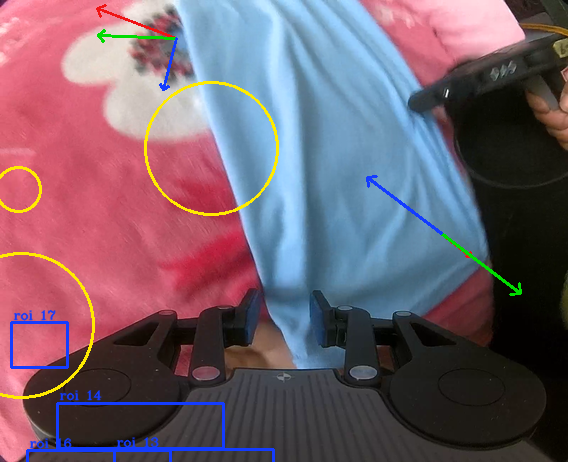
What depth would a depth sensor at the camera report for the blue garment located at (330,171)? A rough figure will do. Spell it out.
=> Eighteen centimetres.
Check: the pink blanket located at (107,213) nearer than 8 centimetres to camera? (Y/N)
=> N.
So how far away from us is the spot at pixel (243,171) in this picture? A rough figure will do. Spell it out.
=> Sixteen centimetres.
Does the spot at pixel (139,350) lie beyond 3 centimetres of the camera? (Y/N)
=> Y.
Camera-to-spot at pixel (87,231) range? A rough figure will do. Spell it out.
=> Eleven centimetres.
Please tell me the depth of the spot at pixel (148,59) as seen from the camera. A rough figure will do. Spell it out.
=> Fifteen centimetres.
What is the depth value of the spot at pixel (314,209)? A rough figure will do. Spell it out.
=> Seventeen centimetres.
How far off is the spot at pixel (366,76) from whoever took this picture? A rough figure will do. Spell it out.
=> Twenty-one centimetres.
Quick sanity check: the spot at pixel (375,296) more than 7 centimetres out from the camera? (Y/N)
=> Y.
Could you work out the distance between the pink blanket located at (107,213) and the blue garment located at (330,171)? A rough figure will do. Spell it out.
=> Fifteen centimetres.
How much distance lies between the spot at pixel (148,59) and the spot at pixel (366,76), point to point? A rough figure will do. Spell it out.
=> Nineteen centimetres.
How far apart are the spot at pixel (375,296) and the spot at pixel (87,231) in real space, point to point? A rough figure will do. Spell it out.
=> Nineteen centimetres.
